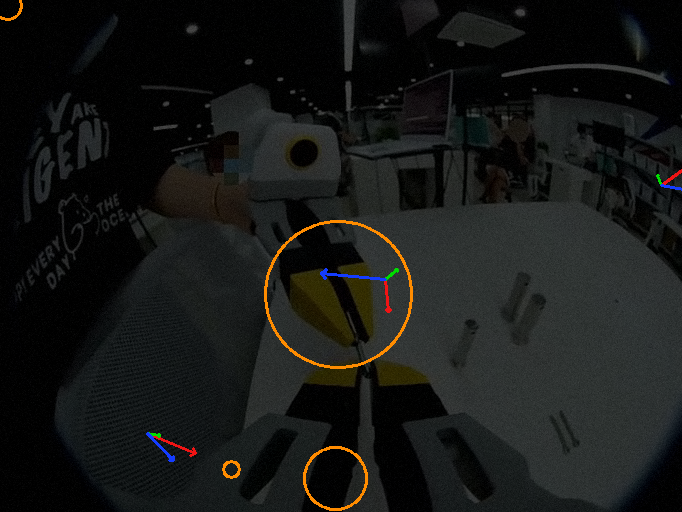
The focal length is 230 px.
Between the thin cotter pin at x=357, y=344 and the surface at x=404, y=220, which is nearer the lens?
The thin cotter pin at x=357, y=344 sits closer.
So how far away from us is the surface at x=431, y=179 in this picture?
Close to 206.8 cm.
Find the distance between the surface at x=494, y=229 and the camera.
I'd estimate 45.0 cm.
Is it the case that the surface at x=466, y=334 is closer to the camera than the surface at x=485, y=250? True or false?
True.
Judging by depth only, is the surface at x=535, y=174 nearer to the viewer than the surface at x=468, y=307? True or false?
False.
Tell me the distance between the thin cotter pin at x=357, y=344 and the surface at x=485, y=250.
Roughly 37.3 cm in a straight line.
